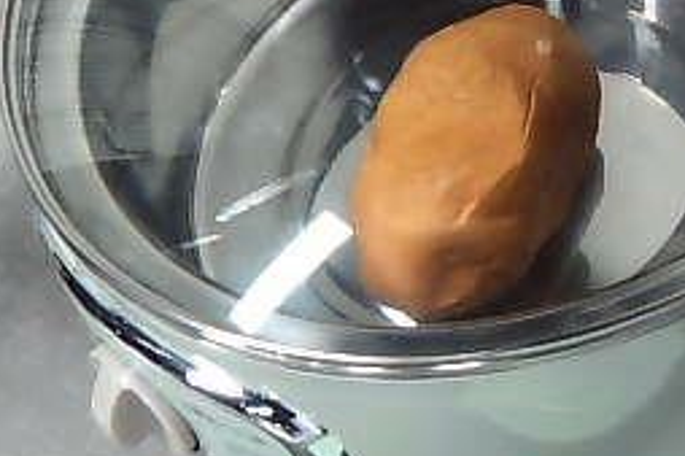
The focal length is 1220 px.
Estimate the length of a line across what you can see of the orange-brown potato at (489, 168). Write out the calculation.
Physical size ≈ 6.2 cm
Opposite edges: (375, 119), (575, 205)
Apparent size = sqrt((575 - 375)^2 + (205 - 119)^2) = 218 px
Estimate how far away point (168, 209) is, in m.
0.388
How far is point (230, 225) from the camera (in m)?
0.404
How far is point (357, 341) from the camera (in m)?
0.263
